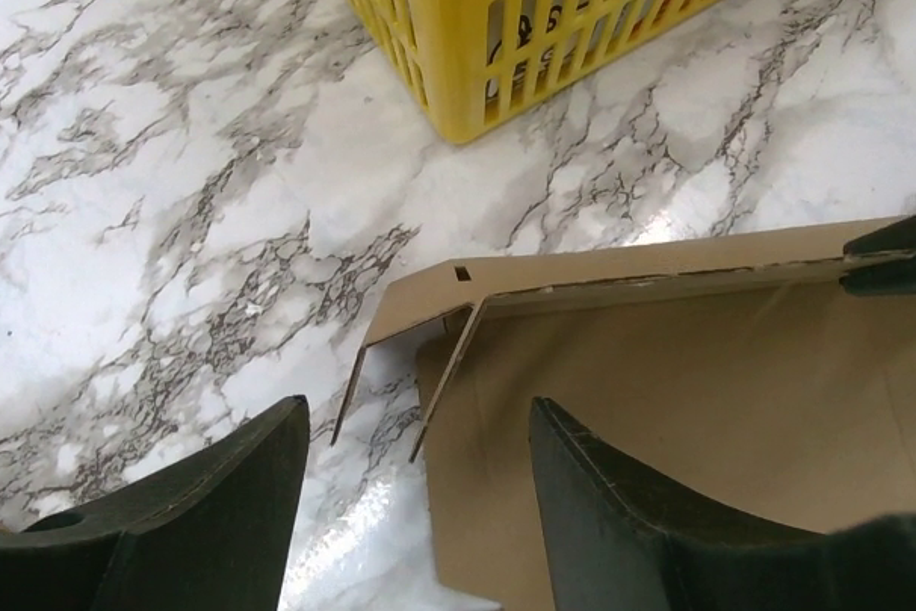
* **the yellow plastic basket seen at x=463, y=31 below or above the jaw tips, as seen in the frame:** above
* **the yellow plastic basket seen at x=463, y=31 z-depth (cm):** 21.1
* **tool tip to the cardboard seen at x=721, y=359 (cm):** 19.3
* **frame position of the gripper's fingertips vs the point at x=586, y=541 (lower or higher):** higher
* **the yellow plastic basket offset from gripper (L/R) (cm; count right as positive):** 1.4
